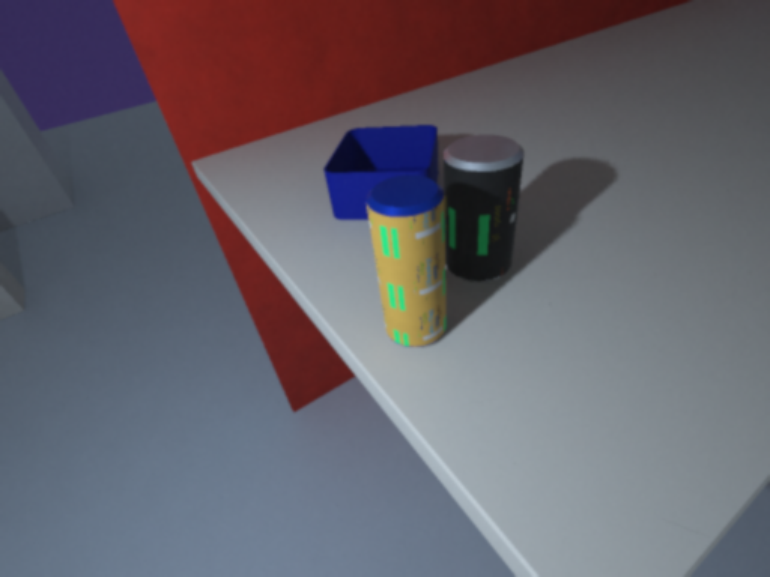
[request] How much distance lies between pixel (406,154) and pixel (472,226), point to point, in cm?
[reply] 27.4 cm
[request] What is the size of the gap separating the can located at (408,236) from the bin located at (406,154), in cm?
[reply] 15.1 cm
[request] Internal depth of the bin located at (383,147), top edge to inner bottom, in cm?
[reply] 6.0 cm
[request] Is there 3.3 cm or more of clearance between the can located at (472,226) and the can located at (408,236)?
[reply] yes
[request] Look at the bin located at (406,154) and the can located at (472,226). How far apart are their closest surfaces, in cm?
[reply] 7.3 cm
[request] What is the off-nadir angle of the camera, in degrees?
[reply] 50°
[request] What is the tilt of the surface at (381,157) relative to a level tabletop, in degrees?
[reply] 90°
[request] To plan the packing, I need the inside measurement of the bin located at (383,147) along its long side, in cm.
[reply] 13.6 cm
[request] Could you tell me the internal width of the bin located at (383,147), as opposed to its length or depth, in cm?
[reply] 12.1 cm
